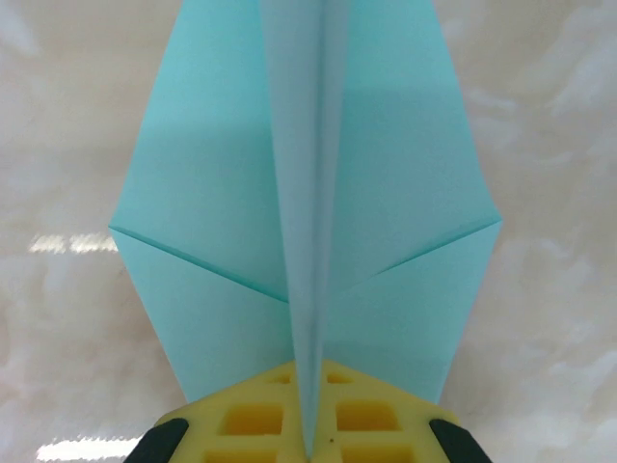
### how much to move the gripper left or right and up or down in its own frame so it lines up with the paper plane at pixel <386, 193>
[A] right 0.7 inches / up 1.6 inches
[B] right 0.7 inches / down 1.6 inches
[A]

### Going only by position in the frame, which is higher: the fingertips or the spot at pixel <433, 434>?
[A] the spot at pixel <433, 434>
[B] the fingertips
[B]

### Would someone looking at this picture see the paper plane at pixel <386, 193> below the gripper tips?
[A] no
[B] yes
[A]

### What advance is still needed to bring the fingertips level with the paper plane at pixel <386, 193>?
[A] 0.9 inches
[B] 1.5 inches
[A]

